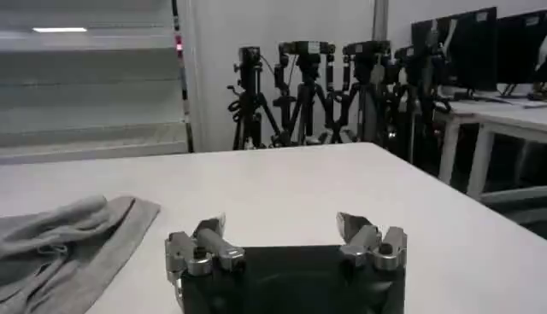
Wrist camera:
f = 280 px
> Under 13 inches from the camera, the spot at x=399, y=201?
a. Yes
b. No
b. No
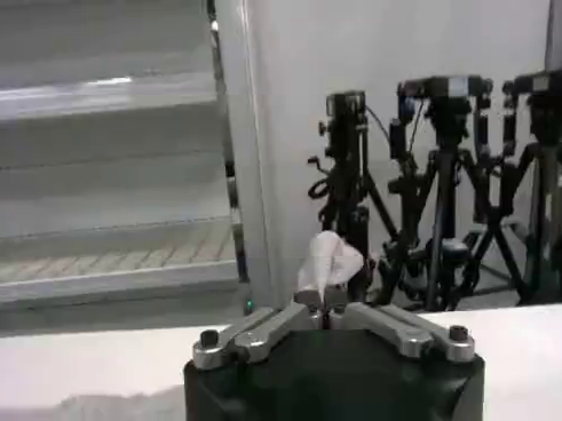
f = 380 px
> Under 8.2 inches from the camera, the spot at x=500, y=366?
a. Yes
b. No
b. No
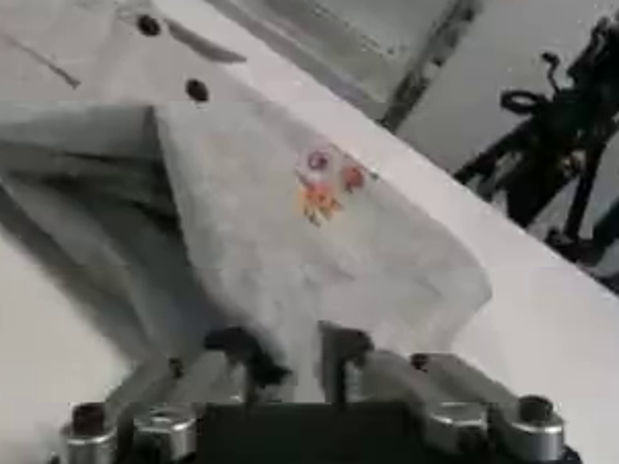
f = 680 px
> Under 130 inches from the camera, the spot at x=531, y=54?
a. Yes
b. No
a. Yes
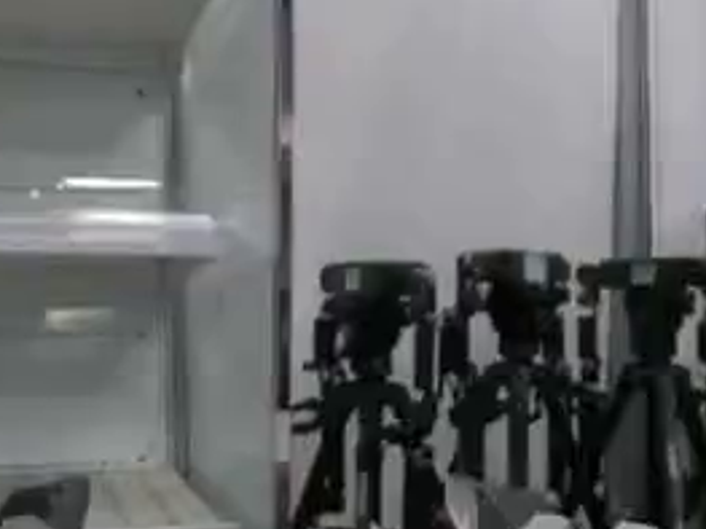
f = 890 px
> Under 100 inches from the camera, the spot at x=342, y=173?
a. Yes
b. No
a. Yes
